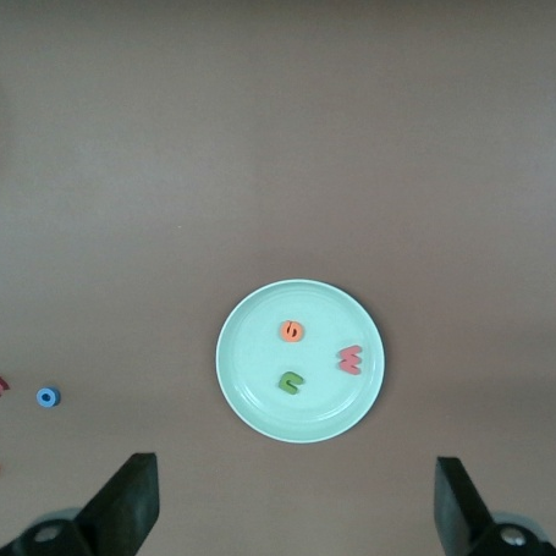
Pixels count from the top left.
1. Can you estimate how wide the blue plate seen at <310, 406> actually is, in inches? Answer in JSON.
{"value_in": 7.8}
